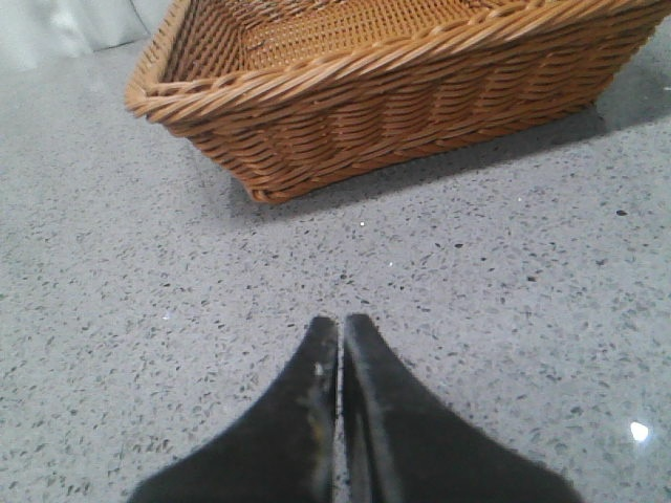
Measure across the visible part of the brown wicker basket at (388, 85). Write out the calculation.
Physical size ~ 20.3 cm
Edge pixels: (126, 101), (593, 101)
Size in pixels = 593 - 126 = 467 px
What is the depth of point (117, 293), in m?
0.21
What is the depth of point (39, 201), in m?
0.30
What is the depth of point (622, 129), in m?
0.23
